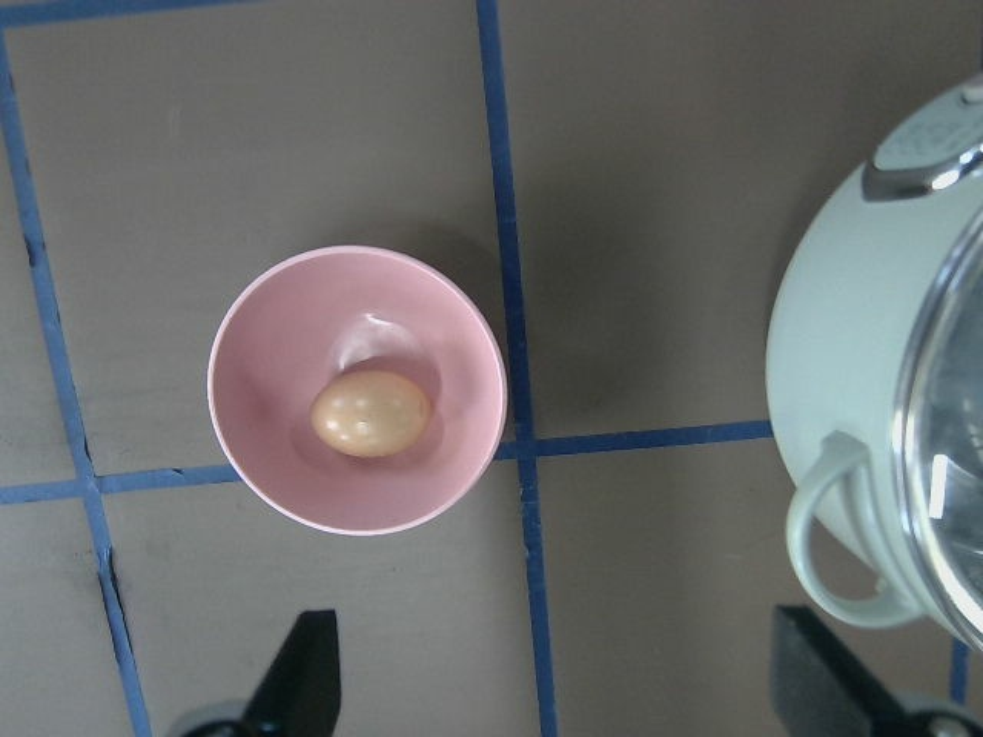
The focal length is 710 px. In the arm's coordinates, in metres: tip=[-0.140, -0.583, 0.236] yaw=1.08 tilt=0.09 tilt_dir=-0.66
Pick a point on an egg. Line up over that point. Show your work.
Egg: pixel (370, 413)
Spot straight below the gripper: (525, 398)
Error right in the picture ~ -0.075 m
Error up in the picture ~ 0.002 m
Picture right, in the arm's axes = (cos(yaw), sin(yaw)) = (cos(1.08), sin(1.08)) = (0.471, 0.882)
Picture up, in the arm's axes = (-sin(yaw), cos(yaw)) = (-0.882, 0.471)
Move = error right * picture right + error up * picture up = -0.075 * (0.471, 0.882) + 0.002 * (-0.882, 0.471) = (-0.037, -0.065) m
Goal = tip + move = (-0.140, -0.583) + (-0.037, -0.065) = (-0.177, -0.648) m
Distance to move = sqrt((-0.037)**2 + (-0.065)**2) = 0.075 m
Lined up before the move (within 0.02 m)? 0.075 >= 0.02, so no
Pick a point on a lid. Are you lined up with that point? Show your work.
Lid: pixel (940, 556)
Spot straight below the gripper: (525, 398)
Error right in the picture ~ 0.142 m
Error up in the picture ~ -0.026 m
Picture right, in the arm's axes = (cos(yaw), sin(yaw)) = (cos(1.08), sin(1.08)) = (0.471, 0.882)
Picture up, in the arm's axes = (-sin(yaw), cos(yaw)) = (-0.882, 0.471)
Move = error right * picture right + error up * picture up = 0.142 * (0.471, 0.882) + (-0.026) * (-0.882, 0.471) = (0.090, 0.113) m
Goal = tip + move = (-0.140, -0.583) + (0.090, 0.113) = (-0.050, -0.470) m
Distance to move = sqrt(0.090**2 + 0.113**2) = 0.144 m
Lined up (within 0.02 m)? 0.144 >= 0.02, so no
